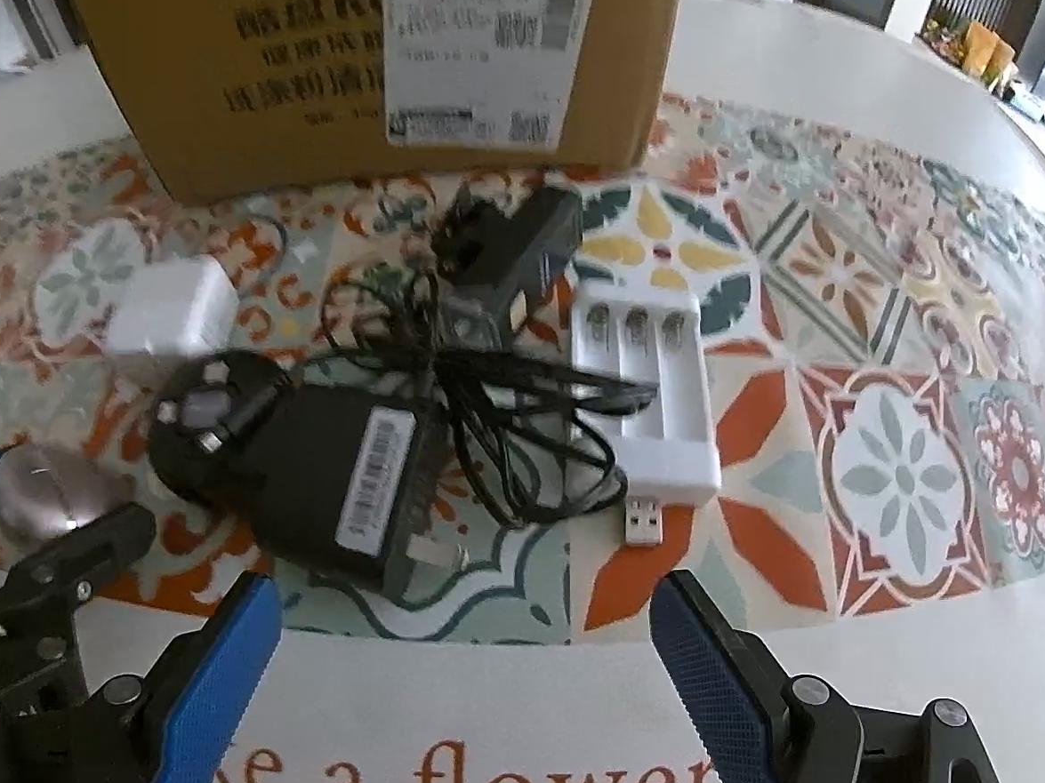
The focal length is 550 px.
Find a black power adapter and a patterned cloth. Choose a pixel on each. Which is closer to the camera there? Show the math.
Black power adapter: at (330, 475), depth ~ 14.3 cm
Patterned cloth: at (854, 358), depth ~ 18.6 cm
Comparison: 14.3 < 18.6
Closer: black power adapter
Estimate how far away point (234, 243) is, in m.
0.23
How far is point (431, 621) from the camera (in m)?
0.15
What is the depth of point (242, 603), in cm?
9.7
